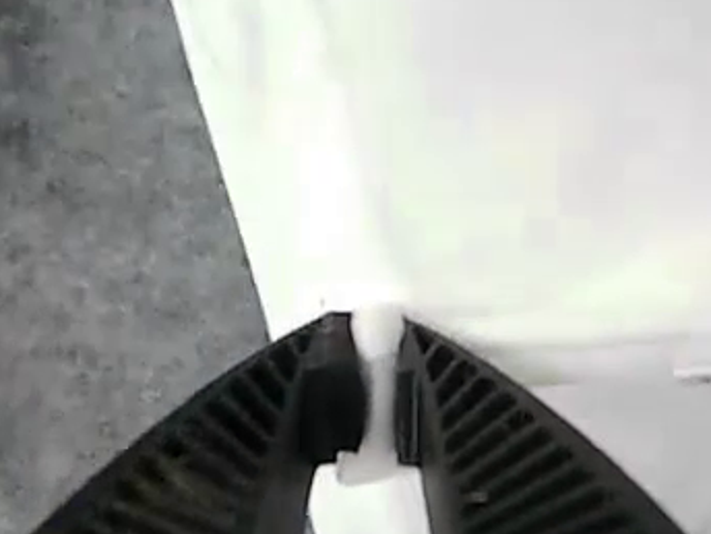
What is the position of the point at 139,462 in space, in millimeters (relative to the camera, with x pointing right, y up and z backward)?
(-22, -20, -101)

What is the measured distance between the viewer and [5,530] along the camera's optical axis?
18.9 centimetres

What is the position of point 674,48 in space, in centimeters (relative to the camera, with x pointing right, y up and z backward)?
(4.8, 3.3, -13.7)

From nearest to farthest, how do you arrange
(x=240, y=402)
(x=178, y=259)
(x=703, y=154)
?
(x=240, y=402) → (x=703, y=154) → (x=178, y=259)

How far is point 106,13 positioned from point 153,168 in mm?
26

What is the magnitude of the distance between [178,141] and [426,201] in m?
0.043

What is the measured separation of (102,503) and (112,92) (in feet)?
0.262

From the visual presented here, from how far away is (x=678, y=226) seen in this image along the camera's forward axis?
0.473ft

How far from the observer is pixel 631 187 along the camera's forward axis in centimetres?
14.3

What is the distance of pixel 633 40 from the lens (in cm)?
13.7

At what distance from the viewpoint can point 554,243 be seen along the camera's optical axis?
14.6 cm

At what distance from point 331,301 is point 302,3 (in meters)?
0.047

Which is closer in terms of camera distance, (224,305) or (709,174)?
(709,174)

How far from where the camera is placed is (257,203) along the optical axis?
15.5 centimetres

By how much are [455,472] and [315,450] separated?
24 millimetres

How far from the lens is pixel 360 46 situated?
141 millimetres

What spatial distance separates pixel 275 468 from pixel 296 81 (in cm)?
6.4

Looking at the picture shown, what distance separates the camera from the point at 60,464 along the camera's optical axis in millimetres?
182

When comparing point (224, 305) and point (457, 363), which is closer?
point (457, 363)

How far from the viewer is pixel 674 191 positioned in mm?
143

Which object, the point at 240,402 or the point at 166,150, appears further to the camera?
the point at 166,150

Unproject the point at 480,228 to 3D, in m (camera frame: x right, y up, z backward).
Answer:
(0.020, 0.006, -0.147)

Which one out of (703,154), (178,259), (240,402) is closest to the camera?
(240,402)
